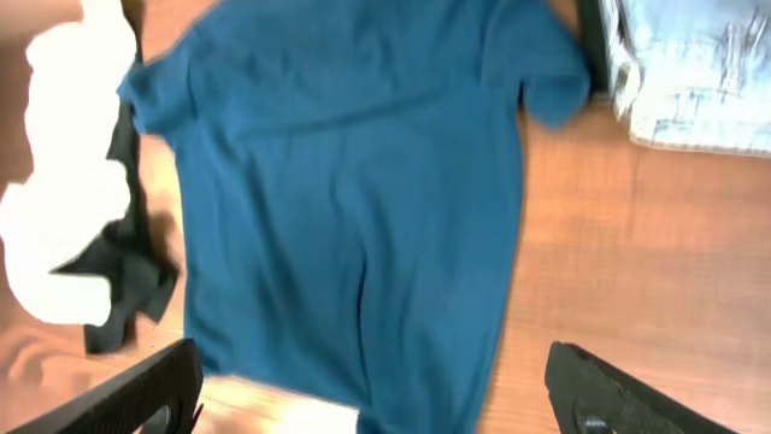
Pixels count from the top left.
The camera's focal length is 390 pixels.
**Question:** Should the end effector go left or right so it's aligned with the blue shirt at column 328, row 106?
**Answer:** left

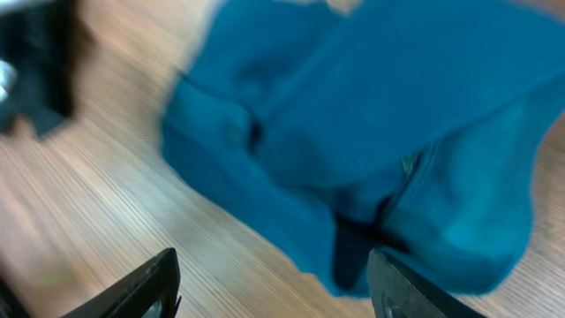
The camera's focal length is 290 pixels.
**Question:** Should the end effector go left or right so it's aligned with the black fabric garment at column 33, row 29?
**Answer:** left

